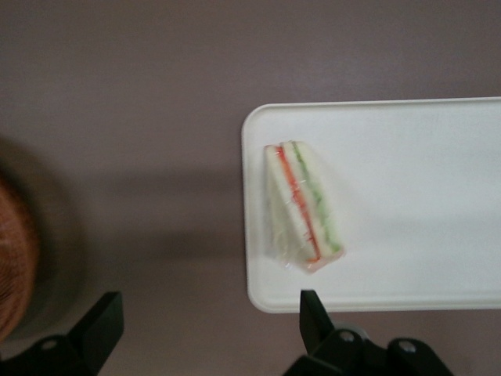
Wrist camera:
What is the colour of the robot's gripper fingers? Black
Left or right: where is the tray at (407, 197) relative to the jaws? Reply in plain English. From the hand's current position, the tray at (407, 197) is to the right.
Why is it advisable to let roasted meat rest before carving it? Resting allows the juices to redistribute, so the meat stays moist when it is carved.
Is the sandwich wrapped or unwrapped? Wrapped in clear film
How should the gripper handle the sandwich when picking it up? It should grip the sandwich gently by its sides so that the soft bread and filling are not crushed.
